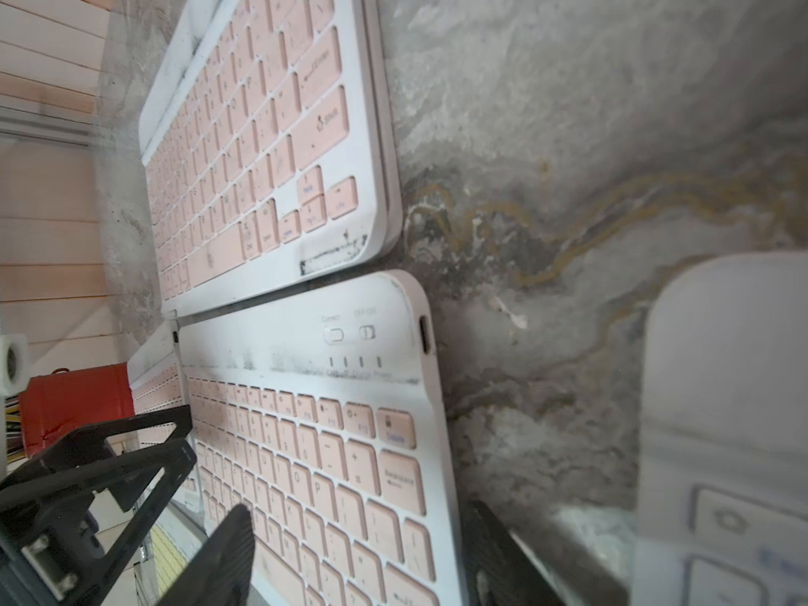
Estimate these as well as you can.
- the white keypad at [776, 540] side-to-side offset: 7 centimeters right
